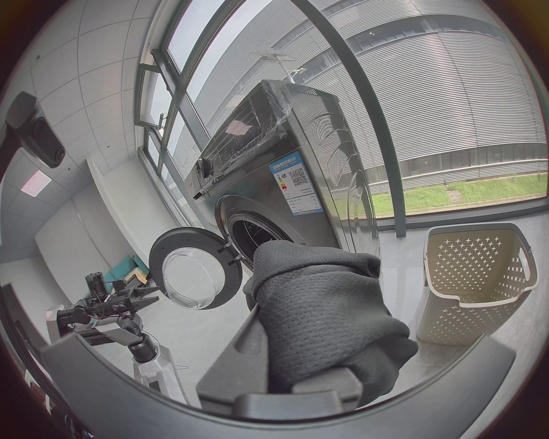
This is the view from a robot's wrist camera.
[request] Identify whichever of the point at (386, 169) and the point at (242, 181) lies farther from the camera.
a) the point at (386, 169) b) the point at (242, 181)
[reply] a) the point at (386, 169)
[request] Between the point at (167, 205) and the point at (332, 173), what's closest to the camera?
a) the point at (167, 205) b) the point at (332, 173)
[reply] b) the point at (332, 173)
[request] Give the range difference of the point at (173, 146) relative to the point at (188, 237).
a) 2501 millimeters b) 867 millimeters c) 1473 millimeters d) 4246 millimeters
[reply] c) 1473 millimeters
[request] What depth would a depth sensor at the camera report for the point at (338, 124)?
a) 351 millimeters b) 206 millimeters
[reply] a) 351 millimeters
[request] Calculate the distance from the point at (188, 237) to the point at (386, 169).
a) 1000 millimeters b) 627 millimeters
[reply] a) 1000 millimeters
